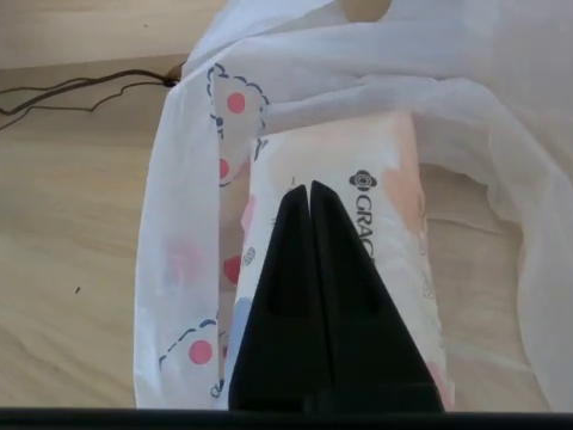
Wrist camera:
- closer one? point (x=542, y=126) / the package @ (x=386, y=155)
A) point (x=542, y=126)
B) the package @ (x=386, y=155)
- B) the package @ (x=386, y=155)
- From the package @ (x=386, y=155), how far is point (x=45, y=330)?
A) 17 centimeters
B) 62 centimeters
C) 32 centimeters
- C) 32 centimeters
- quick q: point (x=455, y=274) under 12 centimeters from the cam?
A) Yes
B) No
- B) No
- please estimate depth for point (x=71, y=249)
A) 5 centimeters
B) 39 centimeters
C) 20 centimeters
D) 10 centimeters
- B) 39 centimeters
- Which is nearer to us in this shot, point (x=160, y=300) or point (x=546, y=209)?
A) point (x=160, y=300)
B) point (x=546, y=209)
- A) point (x=160, y=300)
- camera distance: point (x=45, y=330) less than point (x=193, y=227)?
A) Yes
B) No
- B) No
